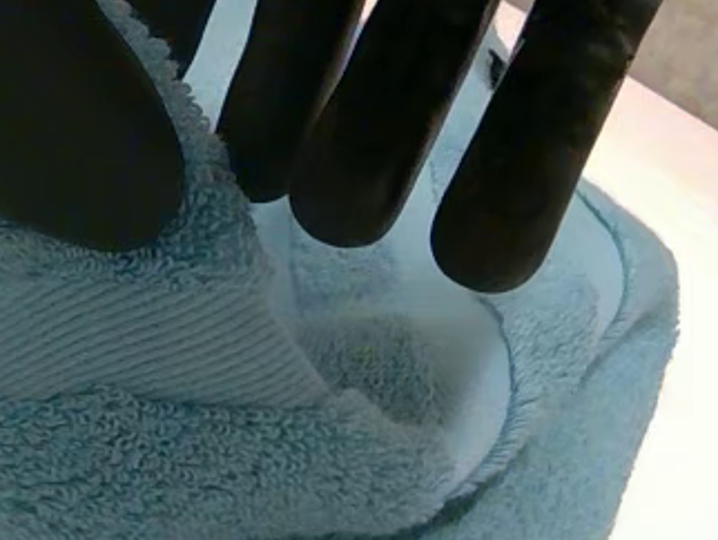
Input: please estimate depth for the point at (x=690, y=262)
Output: I'd estimate 498 mm.
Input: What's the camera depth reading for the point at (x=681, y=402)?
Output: The depth is 416 mm.
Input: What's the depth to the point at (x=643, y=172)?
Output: The depth is 547 mm.
